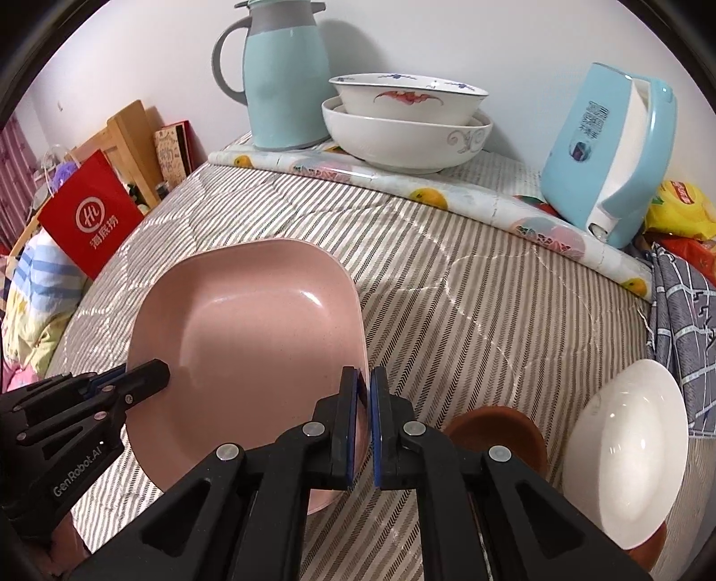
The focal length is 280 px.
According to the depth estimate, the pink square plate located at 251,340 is 15.7 cm from the camera.
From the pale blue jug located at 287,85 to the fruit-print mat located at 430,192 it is 23.5 cm.
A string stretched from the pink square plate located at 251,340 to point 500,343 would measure 16.9 cm.
